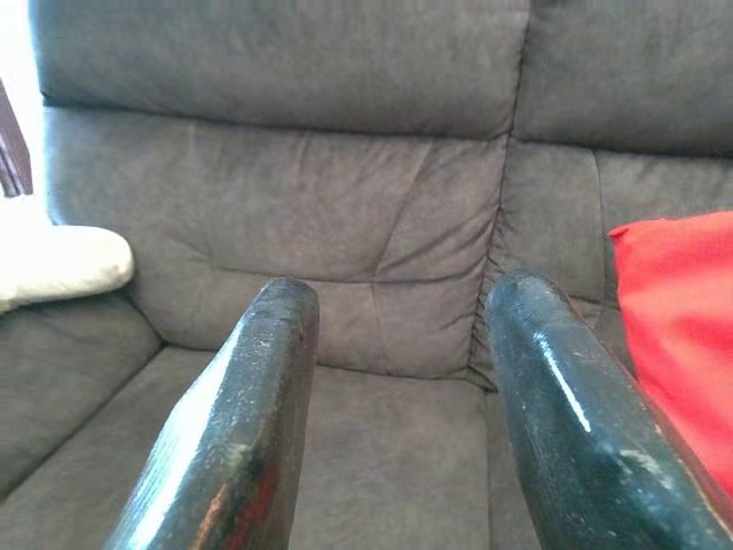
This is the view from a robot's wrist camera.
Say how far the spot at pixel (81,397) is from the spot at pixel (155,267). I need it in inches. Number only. 7.2
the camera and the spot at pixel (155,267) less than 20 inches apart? No.
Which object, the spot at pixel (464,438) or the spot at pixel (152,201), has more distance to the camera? spot at pixel (152,201)
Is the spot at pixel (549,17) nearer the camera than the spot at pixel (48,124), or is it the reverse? spot at pixel (549,17)
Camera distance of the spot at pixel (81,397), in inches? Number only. 21.9
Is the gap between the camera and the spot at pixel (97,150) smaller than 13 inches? No.
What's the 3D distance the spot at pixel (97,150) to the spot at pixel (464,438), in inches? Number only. 24.2
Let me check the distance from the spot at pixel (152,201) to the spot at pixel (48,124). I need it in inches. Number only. 8.3
